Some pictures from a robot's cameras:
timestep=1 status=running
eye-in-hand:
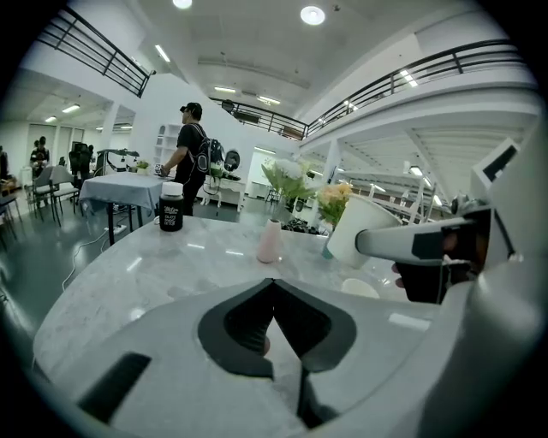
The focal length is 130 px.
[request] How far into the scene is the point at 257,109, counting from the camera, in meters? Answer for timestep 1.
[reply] 4.21 m
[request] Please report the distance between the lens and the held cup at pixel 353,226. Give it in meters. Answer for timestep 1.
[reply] 0.12 m
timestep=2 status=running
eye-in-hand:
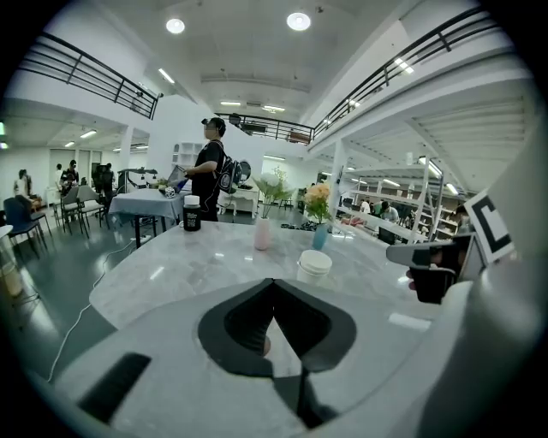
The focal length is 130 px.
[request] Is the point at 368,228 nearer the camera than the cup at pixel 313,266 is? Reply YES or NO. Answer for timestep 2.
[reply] NO
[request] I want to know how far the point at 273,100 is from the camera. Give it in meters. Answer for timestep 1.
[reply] 4.29 m
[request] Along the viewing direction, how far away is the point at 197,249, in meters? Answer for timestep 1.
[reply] 0.33 m
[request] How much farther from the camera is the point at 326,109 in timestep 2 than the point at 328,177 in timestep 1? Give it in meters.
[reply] 1.19 m
